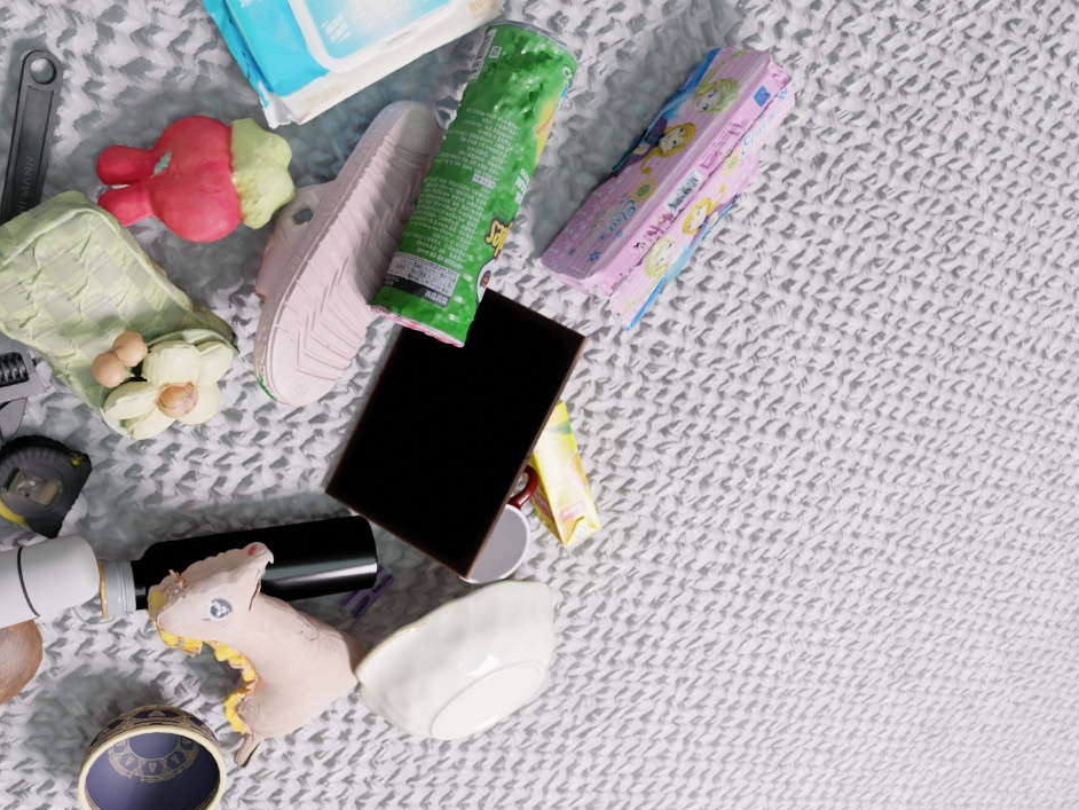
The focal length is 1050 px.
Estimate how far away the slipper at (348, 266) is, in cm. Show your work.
Edges: (398, 101), (286, 405)
Actual size parallel to the image plane ≈ 23.2 cm
Size in pixels = sqrt((398 - 286)^2 + (405 - 101)^2) = 324 px
Distance = focal length * actual size / size in pixels = 1050 * 23.2 / 324 = 75.2 cm
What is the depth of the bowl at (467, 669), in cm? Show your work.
Edges: (364, 704), (554, 600)
Actual size parallel to the image plane ≈ 18.5 cm
Size in pixels = sqrt((554 - 364)^2 + (704 - 600)^2) = 217 px
Distance = focal length * actual size / size in pixels = 1050 * 18.5 / 217 = 89.5 cm
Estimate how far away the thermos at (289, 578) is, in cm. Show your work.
Edges: (101, 587), (376, 551)
Actual size parallel to the image plane ≈ 21.8 cm
Size in pixels = sqrt((376 - 101)^2 + (587 - 551)^2) = 277 px
Distance = focal length * actual size / size in pixels = 1050 * 21.8 / 277 = 82.6 cm
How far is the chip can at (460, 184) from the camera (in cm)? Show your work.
Edges: (544, 32), (415, 330)
Actual size parallel to the image plane ≈ 23.0 cm
Size in pixels = sqrt((544 - 415)^2 + (330 - 32)^2) = 325 px
Distance = focal length * actual size / size in pixels = 1050 * 23.0 / 325 = 74.3 cm
